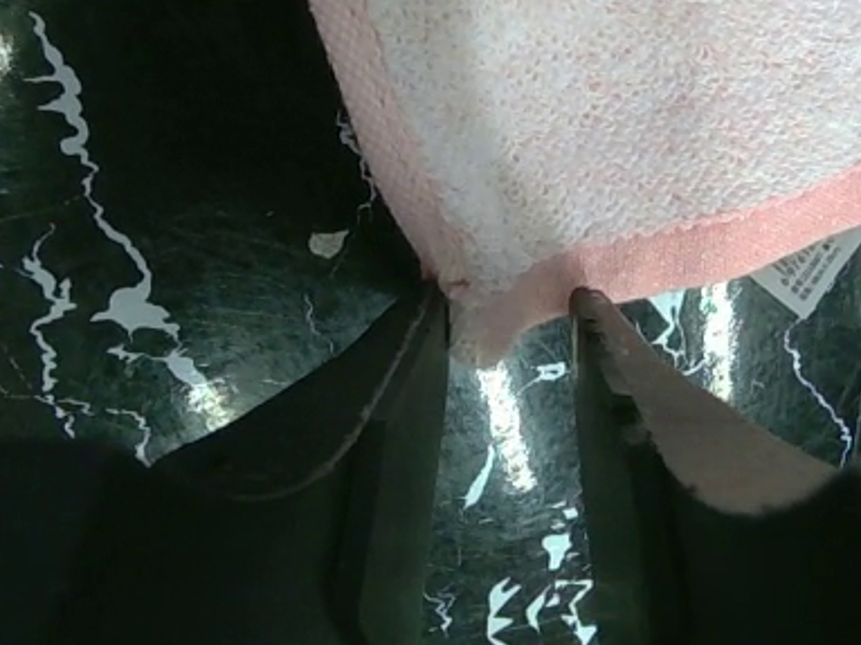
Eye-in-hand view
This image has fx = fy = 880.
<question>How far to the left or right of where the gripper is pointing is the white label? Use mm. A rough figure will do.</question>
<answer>62 millimetres to the right</answer>
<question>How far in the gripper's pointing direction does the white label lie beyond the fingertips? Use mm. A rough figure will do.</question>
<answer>27 millimetres</answer>
